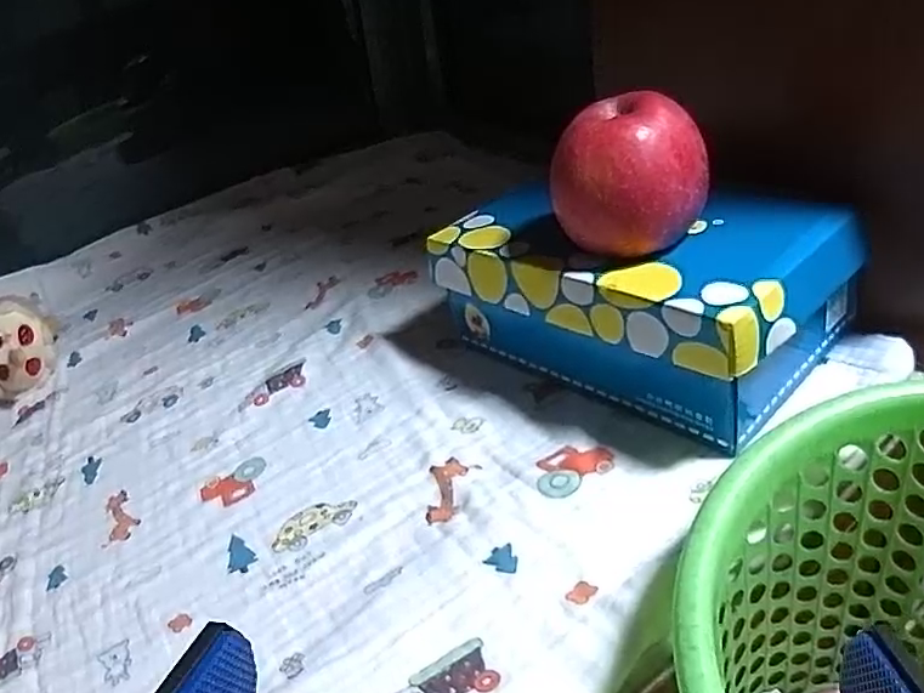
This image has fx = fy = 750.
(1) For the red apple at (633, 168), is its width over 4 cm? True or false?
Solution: True.
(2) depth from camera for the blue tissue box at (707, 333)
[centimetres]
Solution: 33.5
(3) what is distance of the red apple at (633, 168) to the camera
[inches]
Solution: 13.7
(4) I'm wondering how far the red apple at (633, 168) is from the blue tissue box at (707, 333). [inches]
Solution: 3.5
